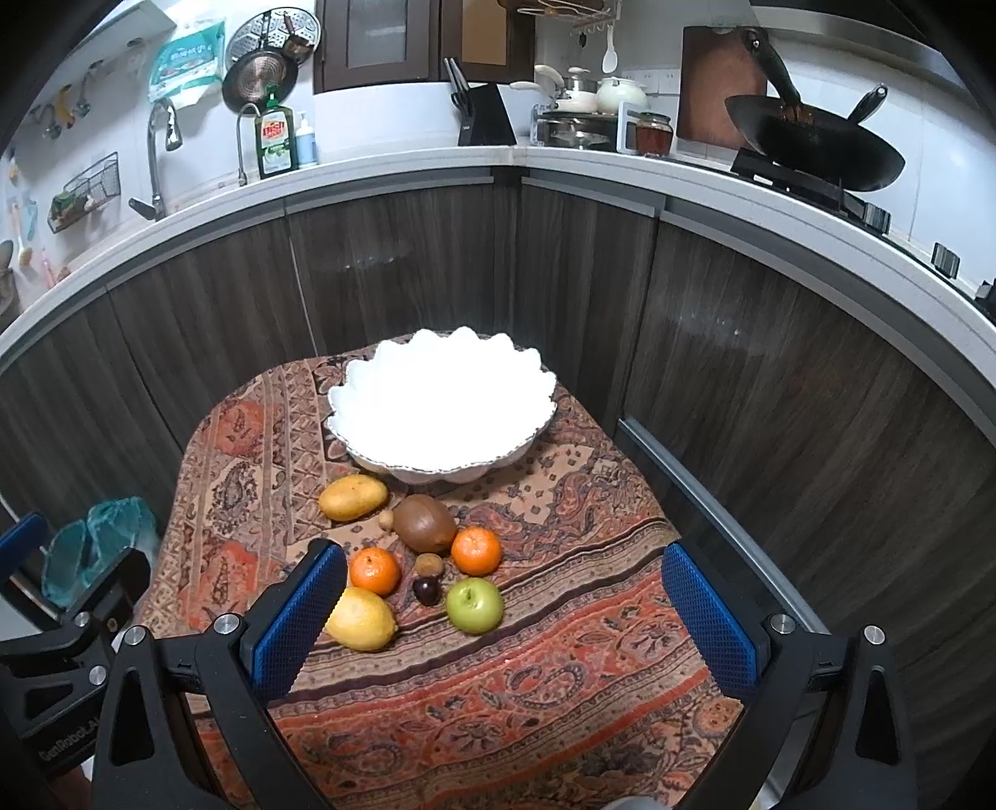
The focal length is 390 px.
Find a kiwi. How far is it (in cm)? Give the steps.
Pixel: (425, 523)
Endpoints: (400, 501), (449, 549)
Size in the image = sqrt((449 - 400)**2 + (549 - 501)**2) = 69 px
True size ~ 6.5 cm
Distance from the camera = focal length * true size / size in the image = 390 * 6.5 / 69 = 36.7 cm
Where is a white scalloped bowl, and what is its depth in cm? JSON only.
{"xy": [442, 399], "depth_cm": 53.9}
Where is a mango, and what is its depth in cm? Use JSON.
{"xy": [353, 496], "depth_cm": 38.0}
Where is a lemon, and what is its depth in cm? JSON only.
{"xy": [361, 618], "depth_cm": 26.9}
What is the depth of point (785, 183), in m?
0.365
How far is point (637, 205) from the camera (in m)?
0.417
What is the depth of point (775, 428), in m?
0.348
